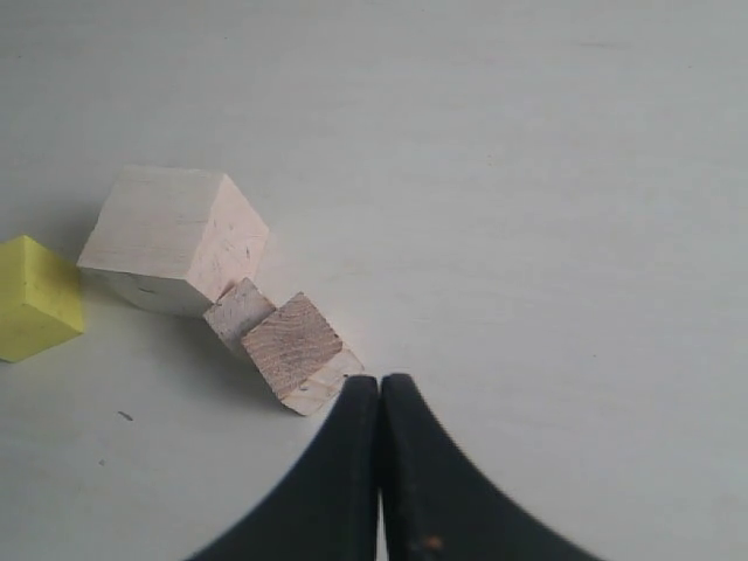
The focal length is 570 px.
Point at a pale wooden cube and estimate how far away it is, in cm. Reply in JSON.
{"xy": [178, 236], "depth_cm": 36.1}
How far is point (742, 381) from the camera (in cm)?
32.8
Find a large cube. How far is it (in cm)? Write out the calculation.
Location: (40, 285)
Edges: (42, 246), (42, 351)
Apparent size = 351 - 246 = 105 px
Real size: about 7.9 cm
Distance from the camera = focal length * real size / apparent size = 570 * 7.9 / 105 = 42.9 cm
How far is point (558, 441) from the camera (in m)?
0.33
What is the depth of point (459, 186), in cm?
42.6
